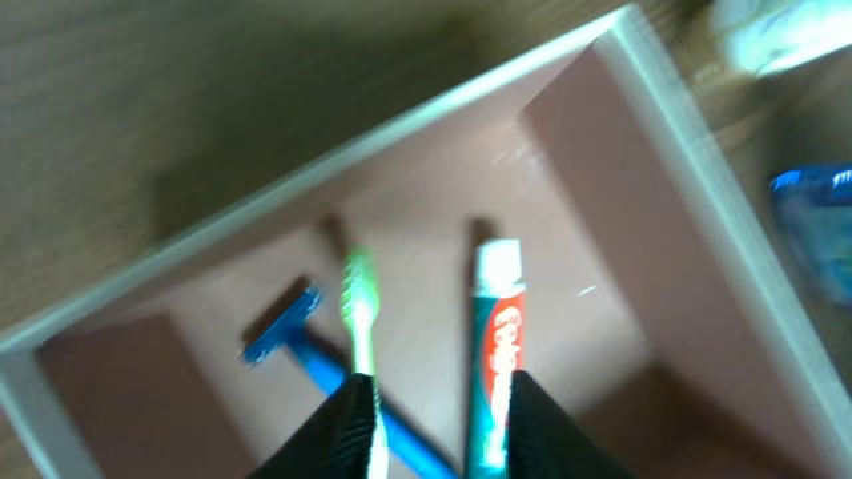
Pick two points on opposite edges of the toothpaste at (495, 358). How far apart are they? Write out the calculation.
Actual size: about 2.0 cm
Opposite edges: (474, 358), (520, 360)
Size in the image = sqrt((520 - 474)^2 + (360 - 358)^2) = 46 px
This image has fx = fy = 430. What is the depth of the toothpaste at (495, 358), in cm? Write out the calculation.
Depth = focal length * actual size / size in the image = 430 * 2.0 / 46 = 18.7 cm
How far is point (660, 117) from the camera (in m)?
0.13
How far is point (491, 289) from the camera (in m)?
0.19
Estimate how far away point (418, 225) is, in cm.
20.5
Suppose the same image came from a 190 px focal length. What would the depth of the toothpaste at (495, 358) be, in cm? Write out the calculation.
Depth = focal length * actual size / size in the image = 190 * 2.0 / 46 = 8.3 cm
